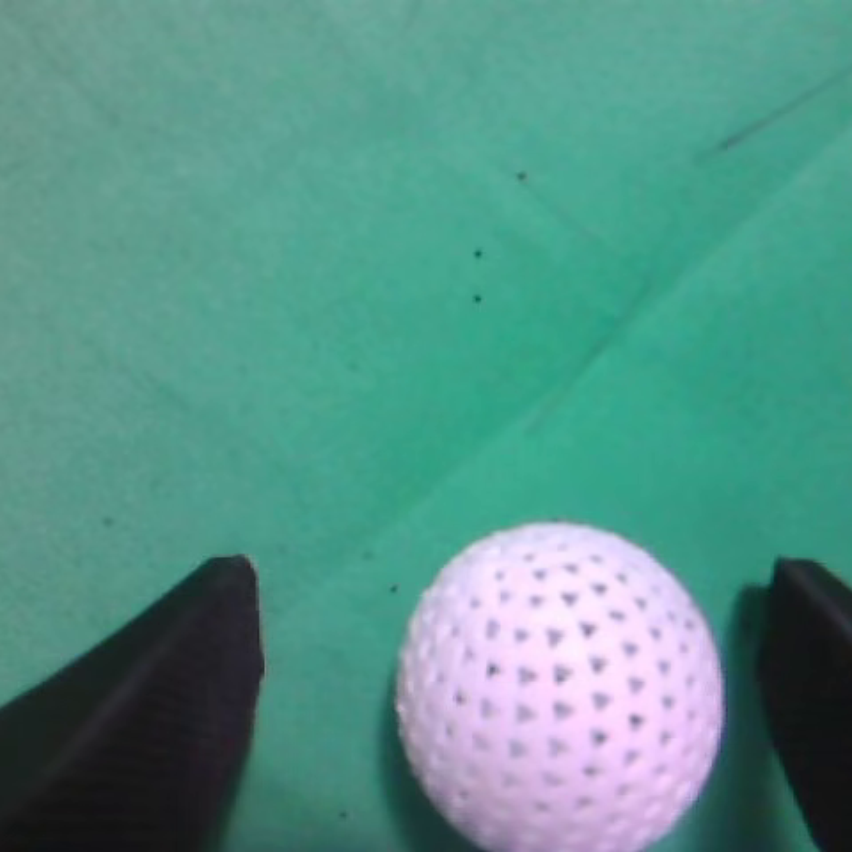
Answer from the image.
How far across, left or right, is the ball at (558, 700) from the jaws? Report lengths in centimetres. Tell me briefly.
Should be 0.4 centimeters right.
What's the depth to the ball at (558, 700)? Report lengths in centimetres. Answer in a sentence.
The ball at (558, 700) sits about 9.4 centimeters away.
